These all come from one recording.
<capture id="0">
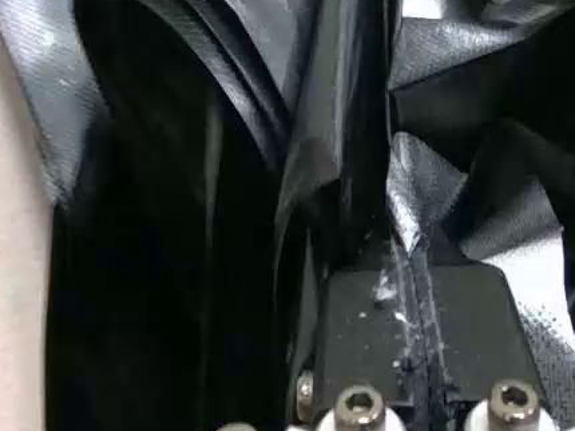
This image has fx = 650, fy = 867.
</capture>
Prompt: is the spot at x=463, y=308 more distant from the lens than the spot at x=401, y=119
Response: no

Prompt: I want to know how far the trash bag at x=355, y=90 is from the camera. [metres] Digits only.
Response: 0.109

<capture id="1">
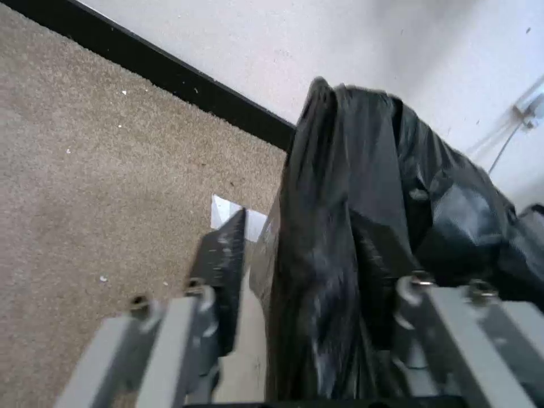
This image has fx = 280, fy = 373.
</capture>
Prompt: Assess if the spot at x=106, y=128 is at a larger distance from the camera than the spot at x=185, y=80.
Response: no

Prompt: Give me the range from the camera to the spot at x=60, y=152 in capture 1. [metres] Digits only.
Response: 0.361

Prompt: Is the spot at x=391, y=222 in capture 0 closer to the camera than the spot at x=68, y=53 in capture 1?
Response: yes

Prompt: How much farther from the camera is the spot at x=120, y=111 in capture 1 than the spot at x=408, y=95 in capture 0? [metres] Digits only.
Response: 0.324

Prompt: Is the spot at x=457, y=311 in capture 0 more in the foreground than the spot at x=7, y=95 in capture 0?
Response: yes

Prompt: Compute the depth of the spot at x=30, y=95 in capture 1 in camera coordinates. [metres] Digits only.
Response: 0.377

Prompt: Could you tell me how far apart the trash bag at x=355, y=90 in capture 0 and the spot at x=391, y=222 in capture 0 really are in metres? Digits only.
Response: 0.018

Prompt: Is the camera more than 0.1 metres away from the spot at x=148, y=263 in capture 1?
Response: yes

